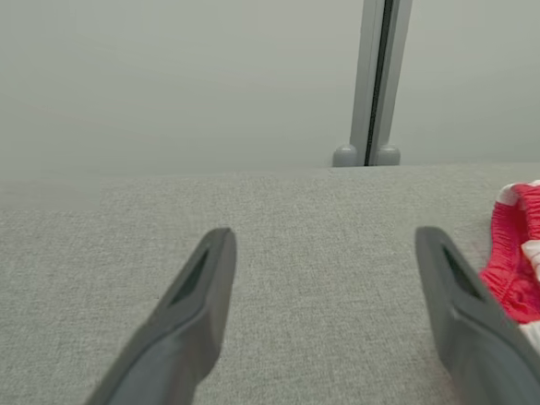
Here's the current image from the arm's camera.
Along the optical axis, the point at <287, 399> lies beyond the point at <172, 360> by 117 millimetres.
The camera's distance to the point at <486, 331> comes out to 69 millimetres.
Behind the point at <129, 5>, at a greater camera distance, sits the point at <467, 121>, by 111 millimetres.
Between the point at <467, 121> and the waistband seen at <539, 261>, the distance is 551 millimetres.
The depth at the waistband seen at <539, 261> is 220 millimetres.
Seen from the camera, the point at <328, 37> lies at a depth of 633 millimetres.
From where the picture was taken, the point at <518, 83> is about 678 millimetres away.
